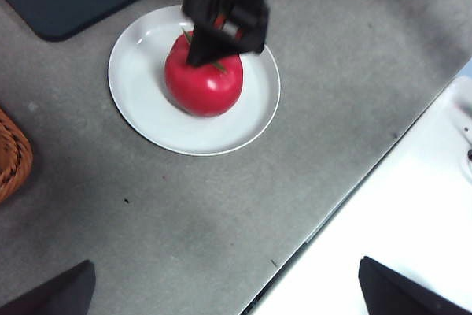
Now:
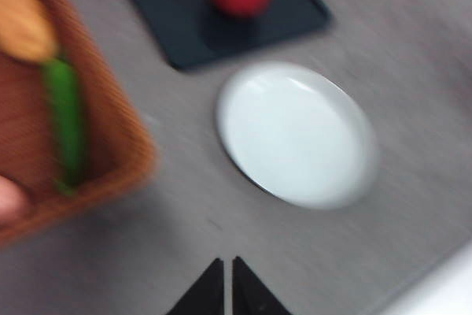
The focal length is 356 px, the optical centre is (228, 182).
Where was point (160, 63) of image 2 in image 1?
[31, 37]
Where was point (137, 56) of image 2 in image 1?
[2, 35]
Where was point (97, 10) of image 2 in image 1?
out of view
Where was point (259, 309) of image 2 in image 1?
on the gripper
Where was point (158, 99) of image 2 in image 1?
[38, 80]
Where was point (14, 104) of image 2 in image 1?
out of view
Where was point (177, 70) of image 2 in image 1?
[52, 41]
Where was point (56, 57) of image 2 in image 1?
out of view
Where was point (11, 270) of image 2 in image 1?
out of view
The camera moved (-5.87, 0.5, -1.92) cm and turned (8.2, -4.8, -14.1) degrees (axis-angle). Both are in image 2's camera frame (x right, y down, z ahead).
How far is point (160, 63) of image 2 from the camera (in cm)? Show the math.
In image 1: (31, 37)
Lens distortion: small
Without the rotation = (31, 37) rotated by (-8.2, 4.8, 14.1) degrees = (108, 62)
Shift in x = 108 − 160 = -52 px
Pixels from centre = 108 − 228 = -120 px
Depth = (focal length × move right − pixels from centre × move ahead) ÷ shift = (356 × (-5.87) − (-120) × (-1.92)) ÷ (-52) = (-2089.72 − 230.4) ÷ (-52) = -2320.12 ÷ (-52) = 44.6 cm
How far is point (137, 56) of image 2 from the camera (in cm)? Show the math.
In image 1: (2, 35)
Lens distortion: small
Without the rotation = (2, 35) rotated by (-8.2, 4.8, 14.1) degrees = (84, 55)
Shift in x = 84 − 137 = -53 px
Pixels from centre = 84 − 228 = -144 px
Depth = (focal length × move right − pixels from centre × move ahead) ÷ shift = (356 × (-5.87) − (-144) × (-1.92)) ÷ (-53) = (-2089.72 − 276.48) ÷ (-53) = -2366.2 ÷ (-53) = 44.6 cm
